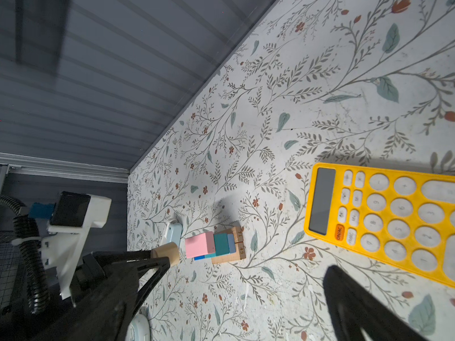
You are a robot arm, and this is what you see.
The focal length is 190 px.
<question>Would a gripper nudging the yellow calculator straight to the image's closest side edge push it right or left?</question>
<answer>right</answer>
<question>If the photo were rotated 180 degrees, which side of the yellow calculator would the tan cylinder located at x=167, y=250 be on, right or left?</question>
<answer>right</answer>
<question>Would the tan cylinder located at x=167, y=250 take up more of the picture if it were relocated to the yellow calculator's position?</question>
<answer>yes</answer>
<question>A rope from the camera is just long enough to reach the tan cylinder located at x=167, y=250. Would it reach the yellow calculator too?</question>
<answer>yes</answer>
